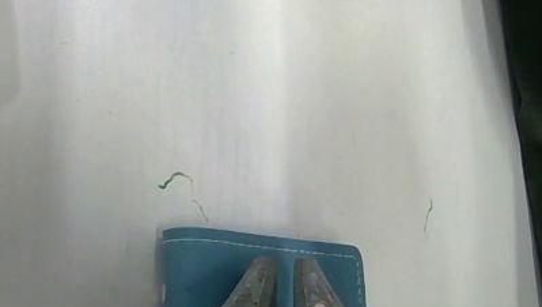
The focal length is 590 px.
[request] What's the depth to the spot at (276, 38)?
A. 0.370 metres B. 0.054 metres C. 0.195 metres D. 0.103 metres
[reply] C.
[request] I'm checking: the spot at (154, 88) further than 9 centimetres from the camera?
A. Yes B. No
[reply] A.
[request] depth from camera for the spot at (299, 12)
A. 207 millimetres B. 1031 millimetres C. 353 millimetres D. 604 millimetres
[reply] A.
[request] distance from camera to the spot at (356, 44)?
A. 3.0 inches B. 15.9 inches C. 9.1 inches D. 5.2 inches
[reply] C.
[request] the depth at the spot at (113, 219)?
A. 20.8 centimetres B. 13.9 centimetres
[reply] B.
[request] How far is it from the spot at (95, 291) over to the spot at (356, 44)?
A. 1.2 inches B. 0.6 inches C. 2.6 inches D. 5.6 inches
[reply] D.
